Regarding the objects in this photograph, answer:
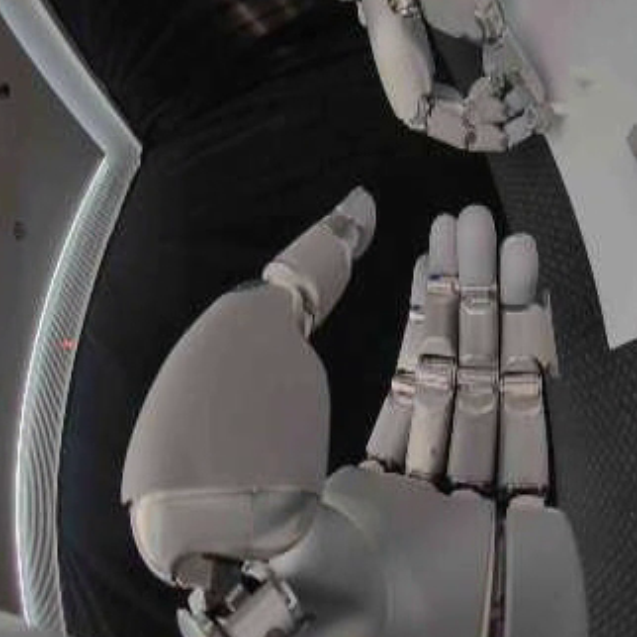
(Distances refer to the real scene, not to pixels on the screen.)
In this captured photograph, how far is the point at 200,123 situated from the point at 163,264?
0.844m

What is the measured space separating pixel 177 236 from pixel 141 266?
8.78 inches

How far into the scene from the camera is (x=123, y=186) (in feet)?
4.538

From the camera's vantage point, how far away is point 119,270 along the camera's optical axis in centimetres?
119.0

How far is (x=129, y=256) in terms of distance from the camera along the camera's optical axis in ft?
3.931

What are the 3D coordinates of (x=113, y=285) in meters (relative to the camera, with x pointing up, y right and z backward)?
(0.126, -1.038, -1.164)

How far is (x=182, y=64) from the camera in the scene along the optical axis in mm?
1180

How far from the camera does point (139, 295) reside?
3.525 ft

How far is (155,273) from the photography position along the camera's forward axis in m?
1.085

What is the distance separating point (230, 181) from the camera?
1.140 metres

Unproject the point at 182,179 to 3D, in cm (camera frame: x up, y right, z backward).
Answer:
(57.8, -72.5, -127.6)

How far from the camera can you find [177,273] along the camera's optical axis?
1.040 m

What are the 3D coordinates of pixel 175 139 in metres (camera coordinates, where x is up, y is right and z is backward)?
(0.902, -0.942, -1.482)

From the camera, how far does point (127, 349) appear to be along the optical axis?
3.270 feet

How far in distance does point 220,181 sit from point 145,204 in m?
0.536
